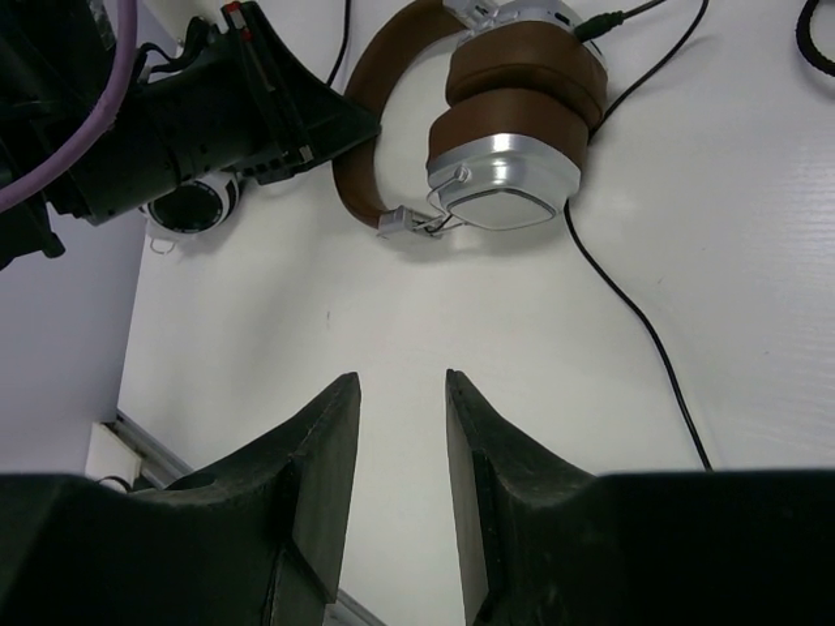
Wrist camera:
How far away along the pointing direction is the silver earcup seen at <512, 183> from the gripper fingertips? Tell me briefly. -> Estimated 0.116 m.
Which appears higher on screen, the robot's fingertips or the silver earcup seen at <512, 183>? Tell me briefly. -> The silver earcup seen at <512, 183> is higher in the photo.
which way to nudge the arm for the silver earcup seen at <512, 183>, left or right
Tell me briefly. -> Right!
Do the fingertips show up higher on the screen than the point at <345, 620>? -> Yes.
